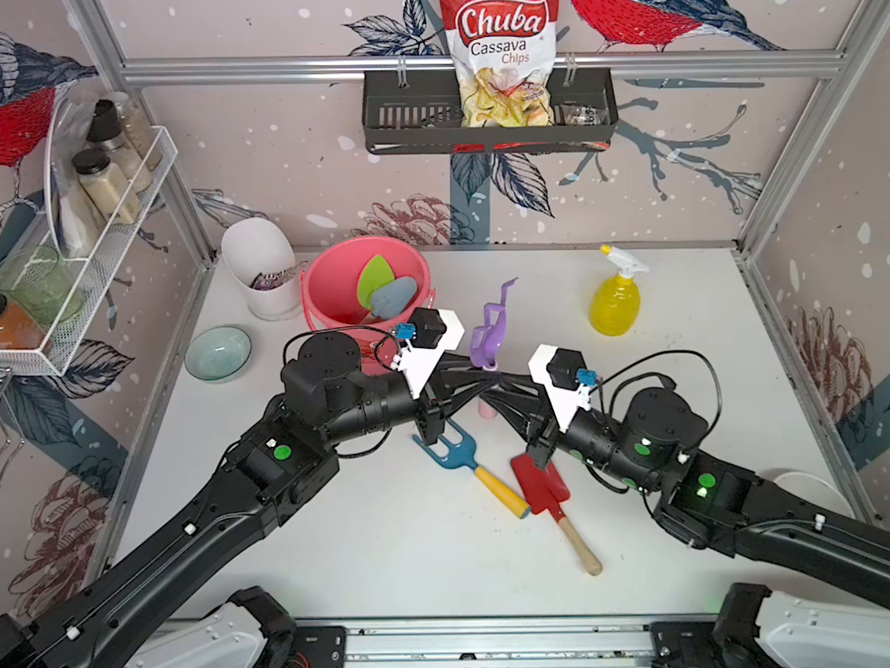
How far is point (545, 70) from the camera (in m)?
0.874
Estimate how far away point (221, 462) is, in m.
0.510
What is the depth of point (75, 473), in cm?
86.2
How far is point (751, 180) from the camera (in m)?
1.193
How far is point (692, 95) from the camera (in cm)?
104.0
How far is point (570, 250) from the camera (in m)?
1.264
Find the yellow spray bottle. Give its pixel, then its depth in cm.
(616, 299), 102.1 cm
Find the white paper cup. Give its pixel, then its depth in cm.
(258, 253), 105.0 cm
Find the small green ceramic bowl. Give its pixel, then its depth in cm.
(211, 352), 102.9 cm
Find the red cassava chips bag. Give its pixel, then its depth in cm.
(500, 24), 81.5 cm
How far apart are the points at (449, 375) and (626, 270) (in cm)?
51.3
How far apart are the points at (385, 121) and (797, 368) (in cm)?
90.2
